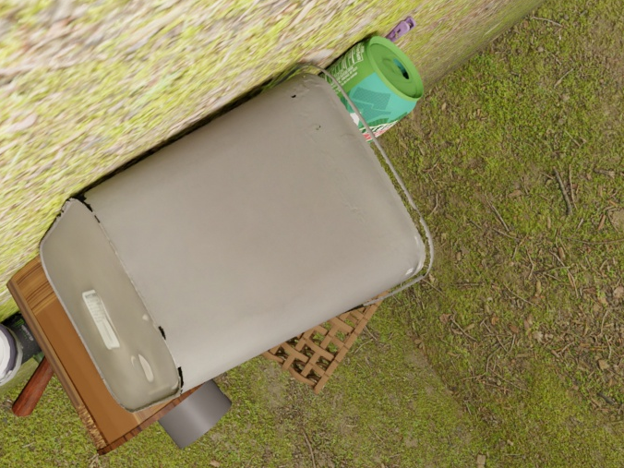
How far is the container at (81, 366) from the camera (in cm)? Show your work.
Edges: (9, 279), (167, 413)
Actual size ≈ 18.4 cm
Apparent size = sqrt((167 - 9)^2 + (413 - 279)^2) = 207 px
Focal length ≈ 850 px
Distance = focal length * actual size / apparent size = 850 * 18.4 / 207 = 75.6 cm
